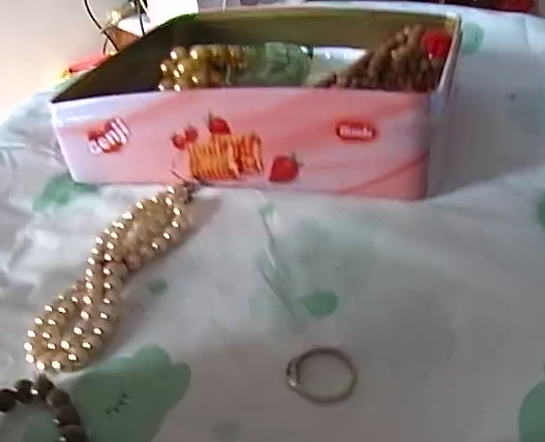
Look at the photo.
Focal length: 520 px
dist the tablecloth at (486, 298) to pixel (38, 207): 22.2 cm.
distant one of pixel (128, 6), pixel (209, 323): Pixel (128, 6).
